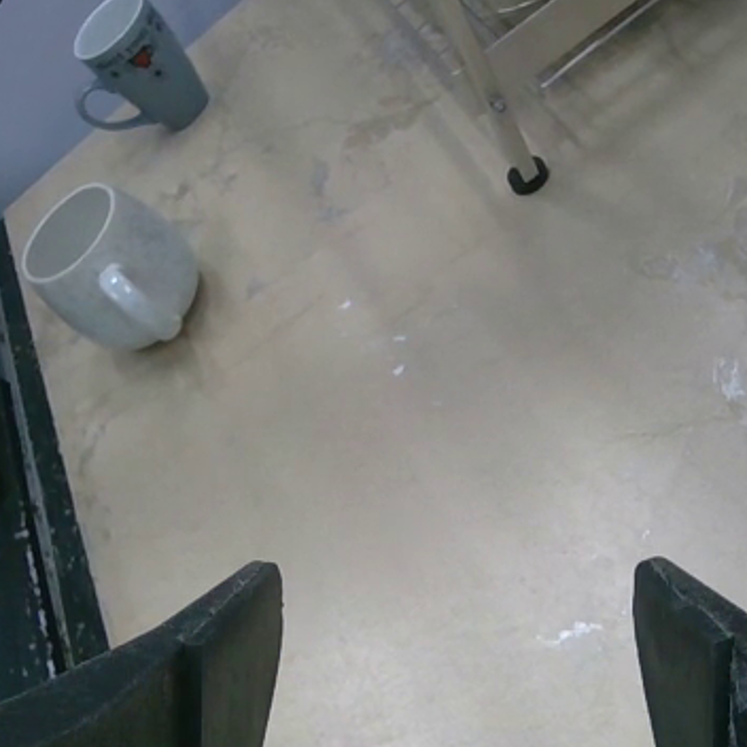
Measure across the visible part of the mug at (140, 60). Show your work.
Real size ≈ 8.0 cm
Edge pixels: (81, 60), (189, 60)
Apparent size = 189 - 81 = 108 px
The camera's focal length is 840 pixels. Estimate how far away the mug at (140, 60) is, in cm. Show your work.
Depth = focal length · real size / apparent size = 840 · 8.0 / 108 = 62.2 cm
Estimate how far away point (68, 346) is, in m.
0.63
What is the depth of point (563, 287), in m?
0.45
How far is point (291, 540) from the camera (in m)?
0.46
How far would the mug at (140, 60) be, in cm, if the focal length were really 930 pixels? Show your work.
Depth = focal length · real size / apparent size = 930 · 8.0 / 108 = 68.9 cm
